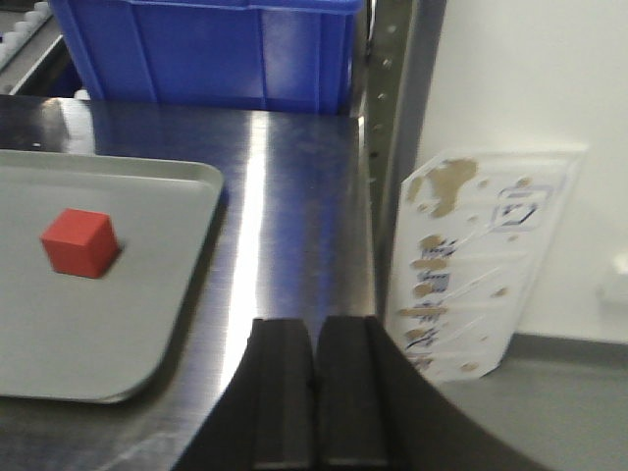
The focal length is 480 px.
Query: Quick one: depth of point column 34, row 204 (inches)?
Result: ~17 inches
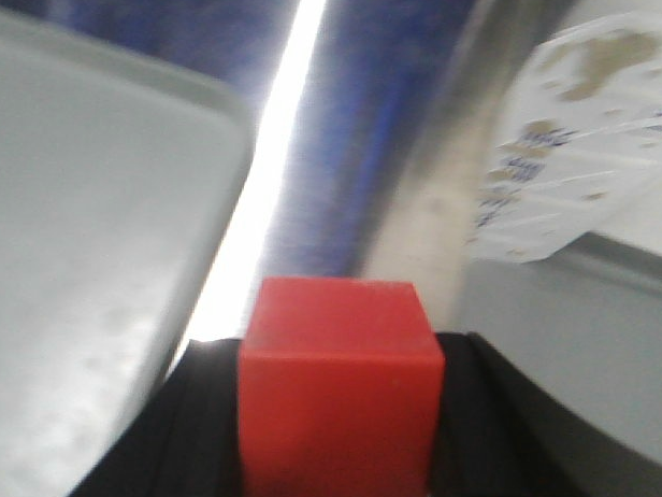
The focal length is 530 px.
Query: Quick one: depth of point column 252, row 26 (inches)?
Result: ~12 inches
